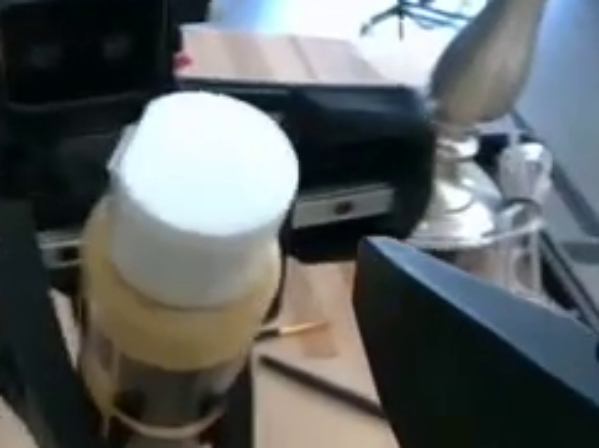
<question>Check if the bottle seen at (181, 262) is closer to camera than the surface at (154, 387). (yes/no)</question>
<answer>Yes</answer>
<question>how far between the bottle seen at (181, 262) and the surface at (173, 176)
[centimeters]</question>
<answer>1.2cm</answer>
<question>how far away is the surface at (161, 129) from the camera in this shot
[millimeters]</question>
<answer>113mm</answer>
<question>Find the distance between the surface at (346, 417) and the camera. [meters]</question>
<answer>0.514m</answer>
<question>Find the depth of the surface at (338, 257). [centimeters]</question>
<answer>26.1cm</answer>
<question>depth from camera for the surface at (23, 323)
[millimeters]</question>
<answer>171mm</answer>
